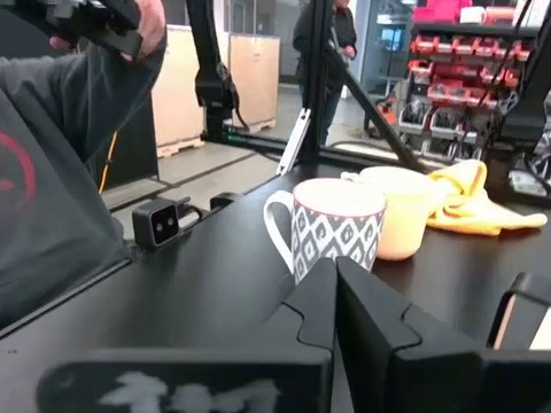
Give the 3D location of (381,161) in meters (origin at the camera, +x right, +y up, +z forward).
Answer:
(0.217, 0.092, 0.748)

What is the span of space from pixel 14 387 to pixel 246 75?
3.607 metres

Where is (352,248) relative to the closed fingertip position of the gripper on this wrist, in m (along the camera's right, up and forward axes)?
(0.048, -0.016, 0.198)

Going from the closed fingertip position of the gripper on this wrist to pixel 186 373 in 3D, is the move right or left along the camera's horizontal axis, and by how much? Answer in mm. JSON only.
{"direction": "left", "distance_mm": 25}

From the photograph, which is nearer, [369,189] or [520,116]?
[369,189]

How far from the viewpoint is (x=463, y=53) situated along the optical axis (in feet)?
6.413

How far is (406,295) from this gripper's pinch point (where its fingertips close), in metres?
0.297

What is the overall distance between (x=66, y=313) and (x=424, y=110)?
2.279 m

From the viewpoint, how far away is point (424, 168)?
0.687 metres

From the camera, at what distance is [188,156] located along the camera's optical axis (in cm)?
341.1

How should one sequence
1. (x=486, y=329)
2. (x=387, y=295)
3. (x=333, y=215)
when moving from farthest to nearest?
(x=486, y=329)
(x=333, y=215)
(x=387, y=295)

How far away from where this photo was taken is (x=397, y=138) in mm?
690

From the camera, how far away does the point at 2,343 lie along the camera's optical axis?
0.972ft

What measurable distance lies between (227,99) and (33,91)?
1.303 ft

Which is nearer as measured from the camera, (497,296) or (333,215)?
(333,215)

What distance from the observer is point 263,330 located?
0.065 metres

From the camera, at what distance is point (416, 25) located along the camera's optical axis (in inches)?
81.44

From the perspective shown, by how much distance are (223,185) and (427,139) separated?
57.01 inches

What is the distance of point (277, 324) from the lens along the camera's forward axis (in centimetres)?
6.7

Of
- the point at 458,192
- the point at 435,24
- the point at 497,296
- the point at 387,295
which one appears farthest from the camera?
the point at 435,24

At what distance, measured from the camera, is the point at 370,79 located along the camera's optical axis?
15.492 feet

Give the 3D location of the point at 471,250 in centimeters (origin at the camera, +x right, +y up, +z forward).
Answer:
(25.1, -5.7, 46.2)

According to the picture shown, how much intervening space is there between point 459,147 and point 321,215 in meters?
2.083

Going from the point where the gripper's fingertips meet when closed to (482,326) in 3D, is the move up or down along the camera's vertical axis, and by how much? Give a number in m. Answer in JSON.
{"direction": "down", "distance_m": 0.092}

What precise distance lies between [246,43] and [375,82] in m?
1.961

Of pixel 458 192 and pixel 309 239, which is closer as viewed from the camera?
pixel 309 239

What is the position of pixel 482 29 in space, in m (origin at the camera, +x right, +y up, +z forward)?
(1.072, 0.918, 1.860)
